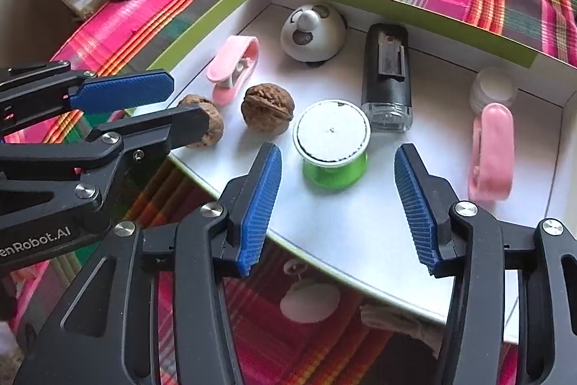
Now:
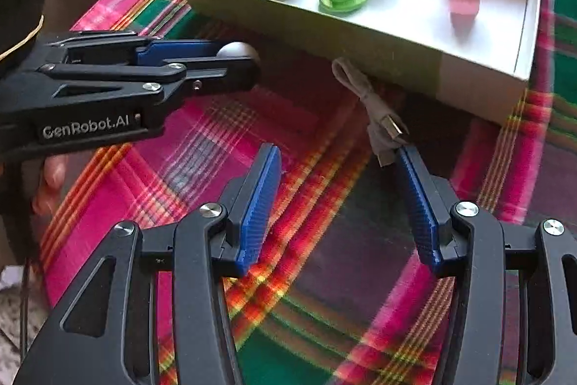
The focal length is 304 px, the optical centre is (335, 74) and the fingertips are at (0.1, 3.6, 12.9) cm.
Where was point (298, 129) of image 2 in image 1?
[286, 338]
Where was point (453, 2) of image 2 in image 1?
[482, 191]
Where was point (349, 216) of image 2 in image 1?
out of view
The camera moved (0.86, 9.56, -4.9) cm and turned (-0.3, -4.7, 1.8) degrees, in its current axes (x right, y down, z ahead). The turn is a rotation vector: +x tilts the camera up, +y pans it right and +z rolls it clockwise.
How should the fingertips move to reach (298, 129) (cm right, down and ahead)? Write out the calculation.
Same point in image 1: (286, 338)
Lens distortion: too large to triangulate
Depth ≈ 14.9 cm
Right of the camera = (x - centre x) × depth / focal length = (298 - 335) × 14.9 / 304 = -1.8 cm
Down from the camera = (y - centre y) × depth / focal length = (129 - 74) × 14.9 / 304 = 2.7 cm
Offset = (right, down, depth) - fingertips = (-1.8, 2.7, 14.9) - (0.1, 3.6, 12.9) = (-1.9, -0.9, 2.0) cm
Between the fingers? no
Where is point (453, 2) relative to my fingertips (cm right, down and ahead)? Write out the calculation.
Same point in image 1: (482, 191)
Lens distortion: too large to triangulate
Depth ≈ 16.8 cm
Right of the camera ≈ 7.0 cm
Down from the camera ≈ -4.3 cm
Offset = (right, down, depth) - fingertips = (7.0, -4.3, 16.8) - (0.1, 3.6, 12.9) = (6.9, -7.9, 3.9) cm
Between the fingers? no
